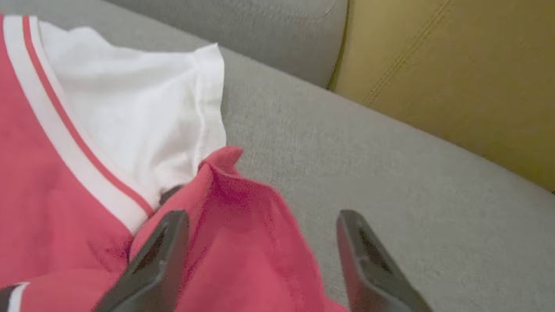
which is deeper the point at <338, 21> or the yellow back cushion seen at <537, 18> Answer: the point at <338, 21>
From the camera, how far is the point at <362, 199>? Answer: 245mm
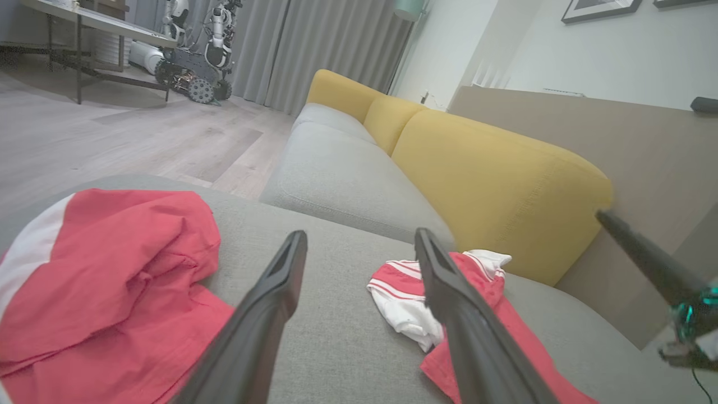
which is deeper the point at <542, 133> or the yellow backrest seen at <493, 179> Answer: the point at <542, 133>
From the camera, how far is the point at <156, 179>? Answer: 453mm
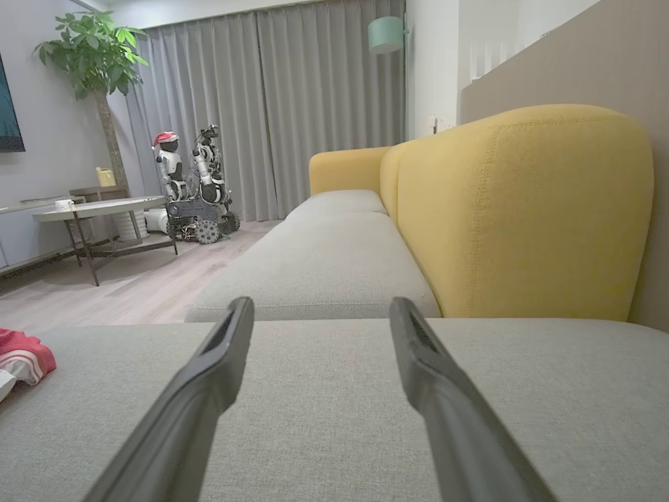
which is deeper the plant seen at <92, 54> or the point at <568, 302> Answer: the plant seen at <92, 54>
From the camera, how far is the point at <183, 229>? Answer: 3057mm
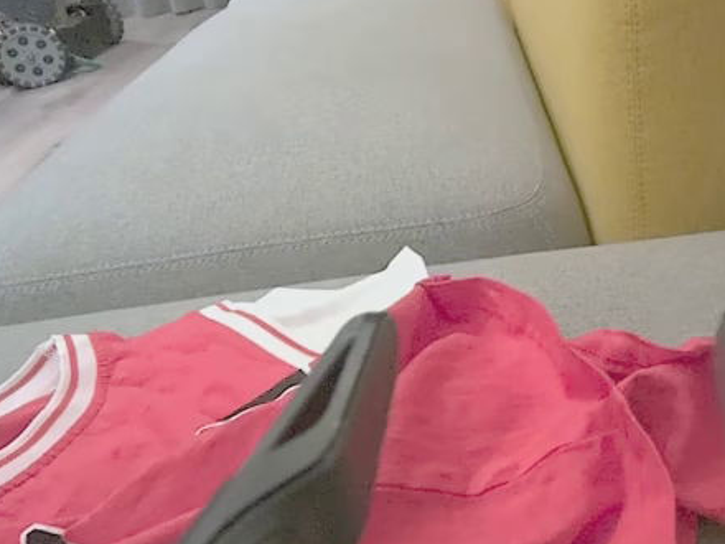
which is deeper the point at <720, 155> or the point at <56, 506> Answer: the point at <720, 155>
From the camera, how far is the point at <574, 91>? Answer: 667mm
